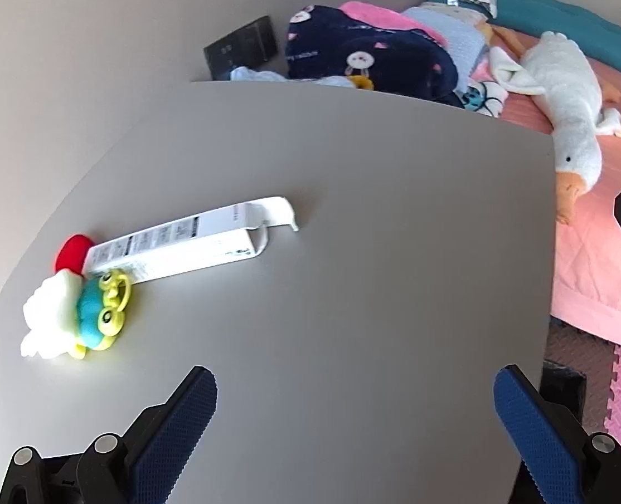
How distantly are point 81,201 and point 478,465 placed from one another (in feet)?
1.418

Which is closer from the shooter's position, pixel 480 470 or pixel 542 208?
pixel 480 470

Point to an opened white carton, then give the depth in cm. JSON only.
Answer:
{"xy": [188, 248], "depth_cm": 22.2}

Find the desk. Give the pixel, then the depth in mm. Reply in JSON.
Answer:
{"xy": [355, 239], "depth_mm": 232}

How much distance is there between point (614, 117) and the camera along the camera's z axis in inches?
26.44

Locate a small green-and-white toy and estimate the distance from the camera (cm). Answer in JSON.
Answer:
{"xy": [76, 312], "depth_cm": 19.6}

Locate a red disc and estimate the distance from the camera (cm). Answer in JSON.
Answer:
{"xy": [73, 251], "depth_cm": 24.6}

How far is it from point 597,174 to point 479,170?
538 mm

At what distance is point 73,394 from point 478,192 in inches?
13.55

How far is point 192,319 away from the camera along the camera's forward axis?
0.214m

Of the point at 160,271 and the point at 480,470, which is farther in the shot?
the point at 160,271

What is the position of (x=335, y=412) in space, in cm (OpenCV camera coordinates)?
(1.1, 8.4, 16.7)

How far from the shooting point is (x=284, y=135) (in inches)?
12.64

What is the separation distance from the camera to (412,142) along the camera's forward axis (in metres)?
0.288

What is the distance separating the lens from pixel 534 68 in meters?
0.729

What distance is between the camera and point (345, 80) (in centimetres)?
43.0

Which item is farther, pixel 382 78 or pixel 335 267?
pixel 382 78

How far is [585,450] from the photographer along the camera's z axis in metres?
0.050

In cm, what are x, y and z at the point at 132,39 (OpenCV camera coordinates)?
(-24.3, -28.2, 34.6)

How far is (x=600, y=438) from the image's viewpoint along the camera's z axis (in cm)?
5.1

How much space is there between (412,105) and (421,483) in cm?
33.5
